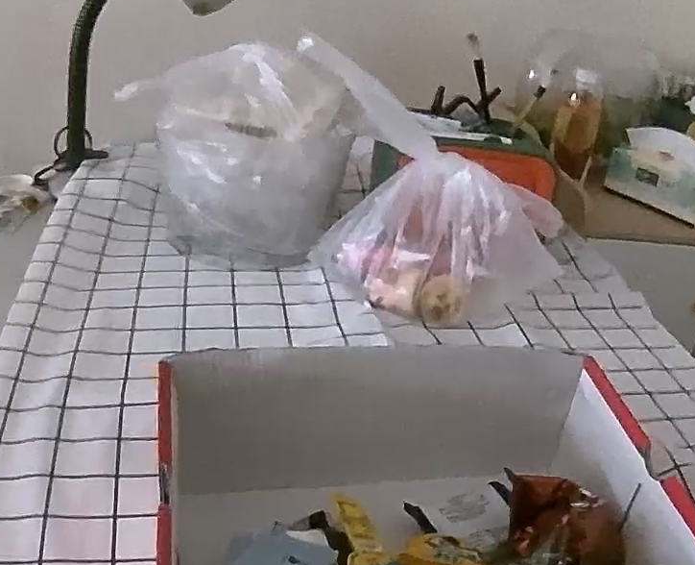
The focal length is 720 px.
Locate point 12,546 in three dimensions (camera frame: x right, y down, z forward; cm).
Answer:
(-21.4, 15.5, 39.6)

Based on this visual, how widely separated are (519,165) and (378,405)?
1.267 ft

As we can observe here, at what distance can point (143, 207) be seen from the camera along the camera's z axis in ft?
2.78

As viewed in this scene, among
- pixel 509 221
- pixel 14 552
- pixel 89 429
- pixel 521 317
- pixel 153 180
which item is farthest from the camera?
pixel 153 180

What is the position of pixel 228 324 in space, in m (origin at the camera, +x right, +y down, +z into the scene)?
(-0.108, 0.036, 0.652)

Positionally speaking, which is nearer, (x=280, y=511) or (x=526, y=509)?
(x=526, y=509)

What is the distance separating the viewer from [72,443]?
0.49m

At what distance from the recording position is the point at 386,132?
631 millimetres

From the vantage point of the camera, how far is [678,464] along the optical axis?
0.52m

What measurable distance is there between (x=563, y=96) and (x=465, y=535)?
0.77 meters

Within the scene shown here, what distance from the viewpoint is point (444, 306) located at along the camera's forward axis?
680 millimetres

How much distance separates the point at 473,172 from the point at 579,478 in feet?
1.01

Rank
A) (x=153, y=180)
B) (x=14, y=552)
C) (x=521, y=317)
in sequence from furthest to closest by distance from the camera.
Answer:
(x=153, y=180) > (x=521, y=317) > (x=14, y=552)

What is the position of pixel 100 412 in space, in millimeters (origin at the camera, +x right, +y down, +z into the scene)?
(-189, 93, 519)

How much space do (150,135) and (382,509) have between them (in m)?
0.76

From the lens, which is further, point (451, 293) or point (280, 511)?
point (451, 293)

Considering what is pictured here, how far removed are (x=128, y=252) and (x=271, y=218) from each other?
0.548ft

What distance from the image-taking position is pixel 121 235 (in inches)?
31.20

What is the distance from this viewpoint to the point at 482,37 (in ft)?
3.60

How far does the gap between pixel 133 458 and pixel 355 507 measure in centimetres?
16.6

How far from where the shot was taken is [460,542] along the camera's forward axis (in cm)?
39.9

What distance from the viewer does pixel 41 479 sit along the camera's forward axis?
1.478ft

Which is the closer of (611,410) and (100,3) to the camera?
(611,410)
